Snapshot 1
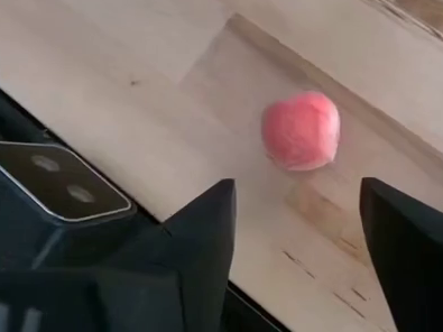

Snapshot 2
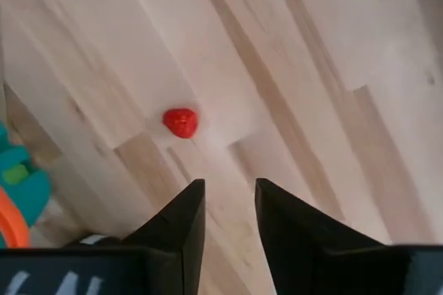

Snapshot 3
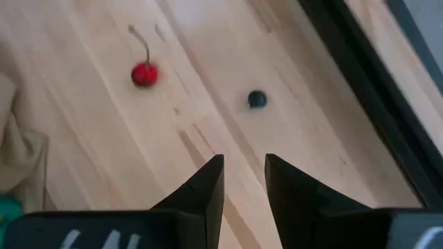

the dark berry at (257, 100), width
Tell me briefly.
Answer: Probably around 15mm.
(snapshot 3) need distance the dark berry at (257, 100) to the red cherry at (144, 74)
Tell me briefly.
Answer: 99mm
